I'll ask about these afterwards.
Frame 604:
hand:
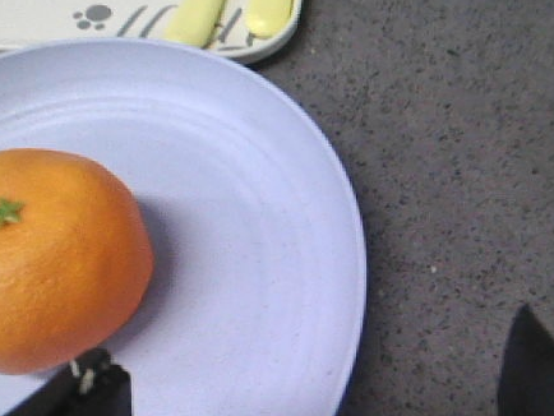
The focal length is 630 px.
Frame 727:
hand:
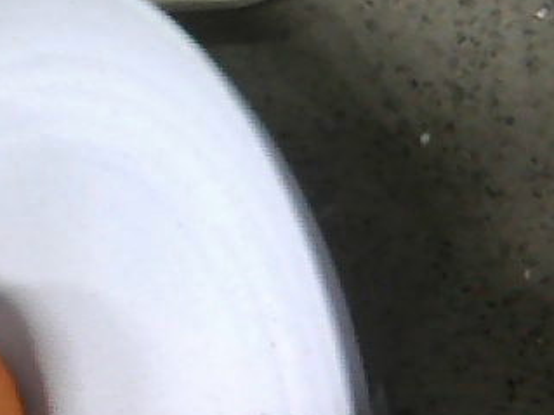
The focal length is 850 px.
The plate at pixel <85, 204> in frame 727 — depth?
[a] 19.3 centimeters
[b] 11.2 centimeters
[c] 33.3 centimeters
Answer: [a]
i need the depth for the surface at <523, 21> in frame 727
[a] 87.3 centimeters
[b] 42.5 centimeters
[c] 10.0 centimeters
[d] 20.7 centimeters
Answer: [d]
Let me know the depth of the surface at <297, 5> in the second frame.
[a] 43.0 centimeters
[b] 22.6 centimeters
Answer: [b]
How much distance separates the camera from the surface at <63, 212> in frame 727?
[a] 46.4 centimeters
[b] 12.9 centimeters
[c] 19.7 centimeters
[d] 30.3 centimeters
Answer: [c]
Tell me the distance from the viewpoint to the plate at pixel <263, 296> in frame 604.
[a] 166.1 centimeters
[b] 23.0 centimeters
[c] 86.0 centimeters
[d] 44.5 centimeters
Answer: [b]
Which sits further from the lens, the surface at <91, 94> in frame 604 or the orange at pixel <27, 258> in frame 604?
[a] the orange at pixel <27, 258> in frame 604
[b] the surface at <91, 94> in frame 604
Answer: [b]
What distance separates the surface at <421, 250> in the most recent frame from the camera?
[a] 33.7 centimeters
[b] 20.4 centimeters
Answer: [b]
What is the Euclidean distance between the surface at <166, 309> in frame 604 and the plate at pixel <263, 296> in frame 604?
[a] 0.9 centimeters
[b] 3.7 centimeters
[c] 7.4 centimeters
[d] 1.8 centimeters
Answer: [b]
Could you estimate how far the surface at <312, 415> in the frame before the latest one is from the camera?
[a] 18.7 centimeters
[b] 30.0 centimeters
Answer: [a]
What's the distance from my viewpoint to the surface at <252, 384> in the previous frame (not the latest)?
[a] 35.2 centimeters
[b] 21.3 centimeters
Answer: [b]
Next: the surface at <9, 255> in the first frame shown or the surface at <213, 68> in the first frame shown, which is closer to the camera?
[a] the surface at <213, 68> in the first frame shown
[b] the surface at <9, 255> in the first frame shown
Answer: [b]
